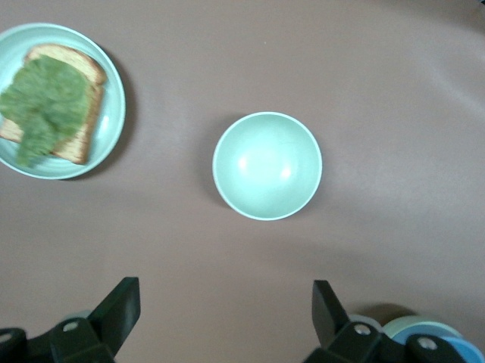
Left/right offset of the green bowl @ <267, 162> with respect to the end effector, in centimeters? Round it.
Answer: 4 centimeters to the right.
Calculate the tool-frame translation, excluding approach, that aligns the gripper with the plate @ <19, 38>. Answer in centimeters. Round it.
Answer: 28 centimeters to the left and 23 centimeters up.
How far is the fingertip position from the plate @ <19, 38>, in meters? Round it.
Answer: Approx. 0.44 meters.
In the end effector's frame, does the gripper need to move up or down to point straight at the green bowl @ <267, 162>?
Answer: Up.
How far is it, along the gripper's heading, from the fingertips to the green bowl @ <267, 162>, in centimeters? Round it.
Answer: Approx. 25 centimeters.
